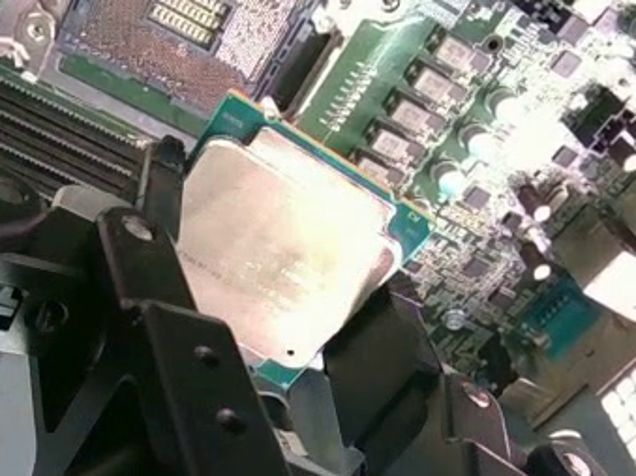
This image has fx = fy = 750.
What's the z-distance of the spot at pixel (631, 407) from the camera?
About 23.0 centimeters.
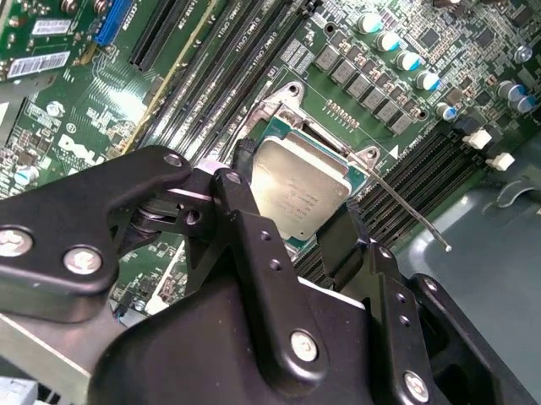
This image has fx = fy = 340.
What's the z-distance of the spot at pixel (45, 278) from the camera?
About 5.5 centimeters.
